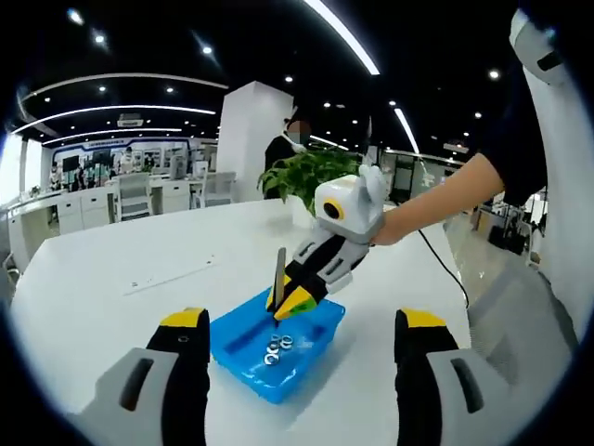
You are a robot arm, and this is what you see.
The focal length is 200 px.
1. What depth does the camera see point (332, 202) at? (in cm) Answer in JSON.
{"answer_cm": 20.9}
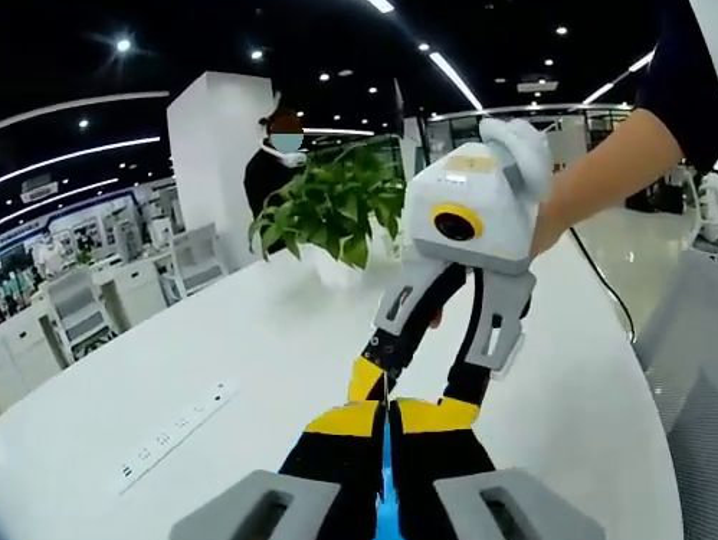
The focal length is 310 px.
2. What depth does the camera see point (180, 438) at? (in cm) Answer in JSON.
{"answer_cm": 32.2}
